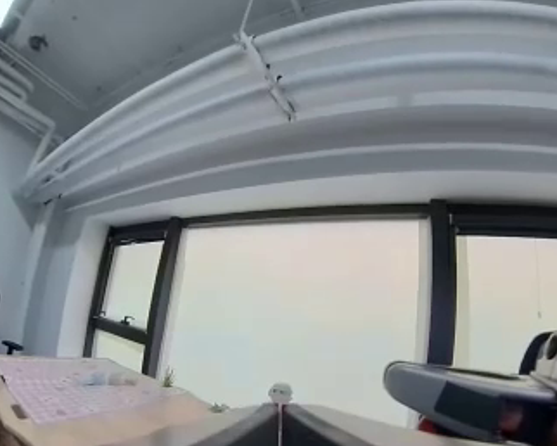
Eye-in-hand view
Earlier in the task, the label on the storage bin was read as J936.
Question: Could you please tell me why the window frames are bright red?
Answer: The window frames are actually dark, close to black, rather than bright red.

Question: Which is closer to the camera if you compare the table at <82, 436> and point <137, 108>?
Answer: table at <82, 436>

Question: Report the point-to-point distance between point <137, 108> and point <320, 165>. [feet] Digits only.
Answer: 3.0

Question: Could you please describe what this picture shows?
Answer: It shows a room seen from a low angle, with large dark-framed windows, white pipes running beneath the ceiling, and part of a wooden surface with a pink patterned sheet on it.

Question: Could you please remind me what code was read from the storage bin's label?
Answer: J936

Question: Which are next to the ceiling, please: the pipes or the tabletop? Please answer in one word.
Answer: Pipes

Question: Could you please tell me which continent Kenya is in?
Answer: Africa

